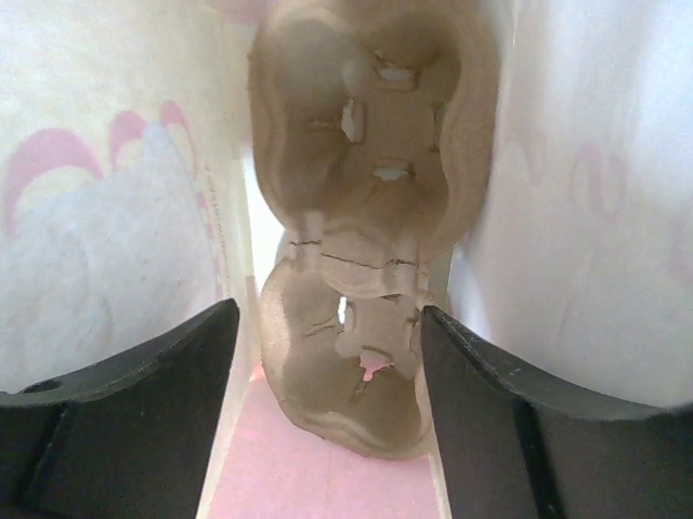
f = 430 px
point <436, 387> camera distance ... 12 cm
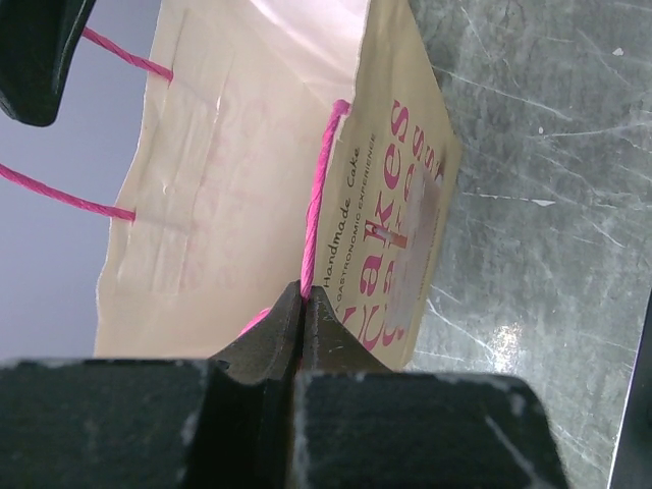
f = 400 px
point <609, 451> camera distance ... 42 cm
